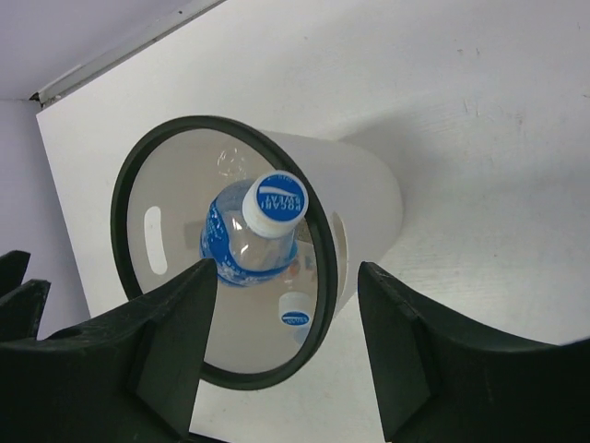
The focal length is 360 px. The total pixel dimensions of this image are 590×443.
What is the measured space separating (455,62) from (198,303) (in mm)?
368

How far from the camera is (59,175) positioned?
78.3 cm

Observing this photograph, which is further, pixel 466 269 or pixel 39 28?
pixel 39 28

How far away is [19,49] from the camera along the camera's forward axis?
24.26 inches

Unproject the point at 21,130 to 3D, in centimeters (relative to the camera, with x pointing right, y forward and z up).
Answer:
(-59.2, 78.3, 19.6)

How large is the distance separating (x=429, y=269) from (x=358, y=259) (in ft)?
0.58

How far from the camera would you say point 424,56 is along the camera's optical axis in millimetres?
381

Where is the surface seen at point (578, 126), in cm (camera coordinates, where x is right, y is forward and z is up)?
(26.0, 32.7, 8.5)

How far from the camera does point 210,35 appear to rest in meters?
0.51

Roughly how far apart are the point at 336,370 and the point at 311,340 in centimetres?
32.2

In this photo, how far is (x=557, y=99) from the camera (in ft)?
1.09

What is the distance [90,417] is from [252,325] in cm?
22.8

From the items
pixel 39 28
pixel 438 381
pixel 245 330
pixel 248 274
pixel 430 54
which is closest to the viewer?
pixel 438 381

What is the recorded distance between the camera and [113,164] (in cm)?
67.9

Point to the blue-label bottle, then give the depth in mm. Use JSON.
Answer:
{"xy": [241, 242], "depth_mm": 205}

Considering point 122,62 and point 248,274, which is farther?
point 122,62

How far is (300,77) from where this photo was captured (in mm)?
456

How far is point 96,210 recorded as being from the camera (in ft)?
2.41
